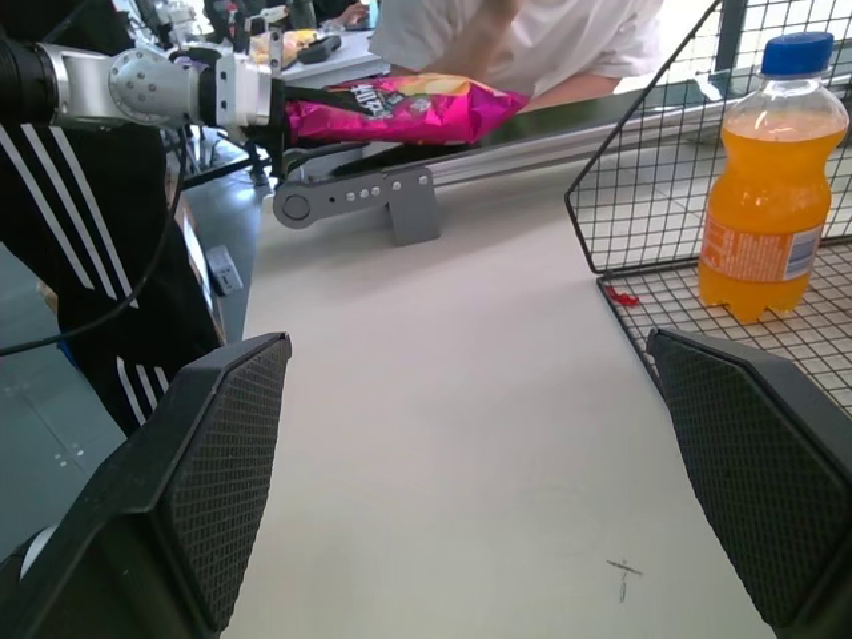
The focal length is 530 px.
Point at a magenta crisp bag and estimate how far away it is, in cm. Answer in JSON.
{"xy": [430, 107], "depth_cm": 44.6}
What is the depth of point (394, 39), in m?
0.77
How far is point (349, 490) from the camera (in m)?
0.27
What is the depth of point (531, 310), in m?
0.38
